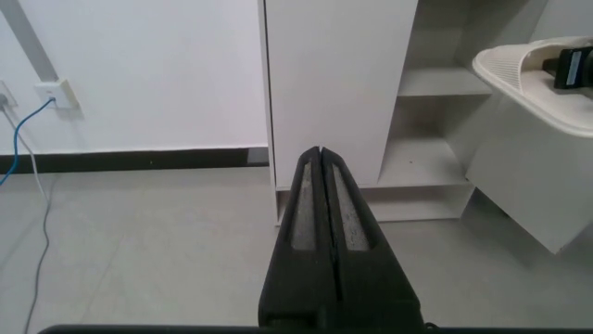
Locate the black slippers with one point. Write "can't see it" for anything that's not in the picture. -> can't see it
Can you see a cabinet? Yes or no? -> Yes
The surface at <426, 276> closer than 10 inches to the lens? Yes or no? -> No
